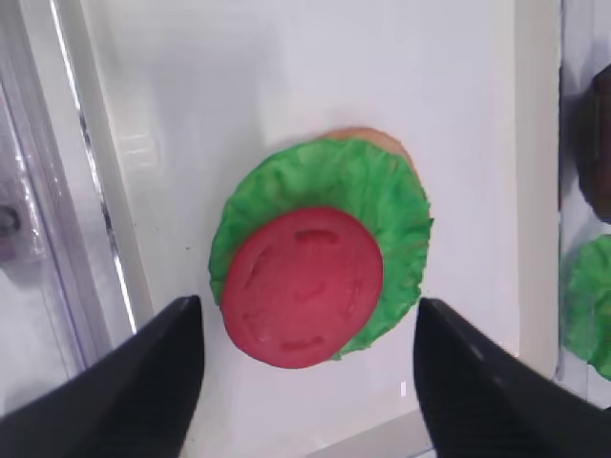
> alignment move for the tray at (286, 76)? A rough figure will do. Don't use digits.
Left one centimetre; up five centimetres
> In this wrist-cam shot, is the lettuce at (382, 190) on the left or the right side of the fingers?
Right
